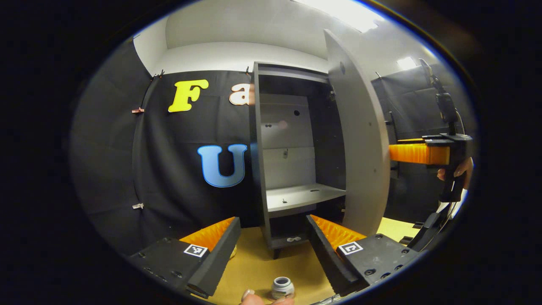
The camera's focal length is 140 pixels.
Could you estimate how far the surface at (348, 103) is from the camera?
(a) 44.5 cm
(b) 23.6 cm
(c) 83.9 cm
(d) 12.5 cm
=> a
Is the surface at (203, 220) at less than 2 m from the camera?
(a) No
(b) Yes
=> b
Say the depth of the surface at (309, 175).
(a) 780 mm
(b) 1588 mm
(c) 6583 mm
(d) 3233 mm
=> a
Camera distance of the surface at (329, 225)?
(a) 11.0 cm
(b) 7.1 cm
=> a
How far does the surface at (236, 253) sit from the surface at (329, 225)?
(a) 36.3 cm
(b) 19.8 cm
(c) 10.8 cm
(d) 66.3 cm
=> d
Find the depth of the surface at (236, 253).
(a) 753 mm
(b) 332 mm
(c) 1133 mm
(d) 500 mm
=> d
